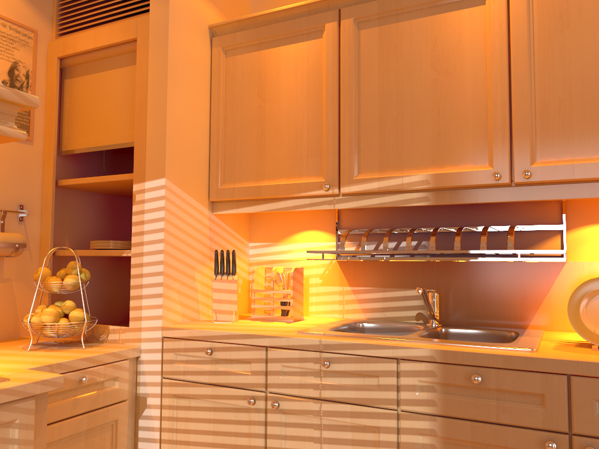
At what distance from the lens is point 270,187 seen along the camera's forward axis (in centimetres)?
210

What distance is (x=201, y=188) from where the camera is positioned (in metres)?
2.20

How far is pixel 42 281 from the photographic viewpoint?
1976mm

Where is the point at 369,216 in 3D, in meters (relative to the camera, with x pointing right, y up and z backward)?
(0.30, 0.04, -2.26)

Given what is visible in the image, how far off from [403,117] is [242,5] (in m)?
1.13

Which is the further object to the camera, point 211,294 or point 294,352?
point 211,294

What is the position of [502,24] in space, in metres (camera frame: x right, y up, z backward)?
(0.67, 0.66, -1.74)

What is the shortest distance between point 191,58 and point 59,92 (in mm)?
707

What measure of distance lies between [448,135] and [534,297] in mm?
688

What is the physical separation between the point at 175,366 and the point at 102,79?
4.16ft

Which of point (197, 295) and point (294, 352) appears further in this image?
point (197, 295)

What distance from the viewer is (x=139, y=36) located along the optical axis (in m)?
2.12

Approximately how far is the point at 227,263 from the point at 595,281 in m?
1.31

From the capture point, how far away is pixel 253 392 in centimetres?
178

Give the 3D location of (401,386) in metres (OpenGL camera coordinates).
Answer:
(0.30, -0.47, -1.55)

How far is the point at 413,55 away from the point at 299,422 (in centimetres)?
132

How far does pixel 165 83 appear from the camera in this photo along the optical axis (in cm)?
204

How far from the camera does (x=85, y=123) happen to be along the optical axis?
2323mm

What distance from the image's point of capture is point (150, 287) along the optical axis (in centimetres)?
201

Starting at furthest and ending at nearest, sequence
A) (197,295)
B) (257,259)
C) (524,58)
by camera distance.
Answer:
(257,259) > (197,295) > (524,58)

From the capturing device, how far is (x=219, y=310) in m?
2.14

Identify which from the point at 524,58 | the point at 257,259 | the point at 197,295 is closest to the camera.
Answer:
the point at 524,58

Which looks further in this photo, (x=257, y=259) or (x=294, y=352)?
(x=257, y=259)
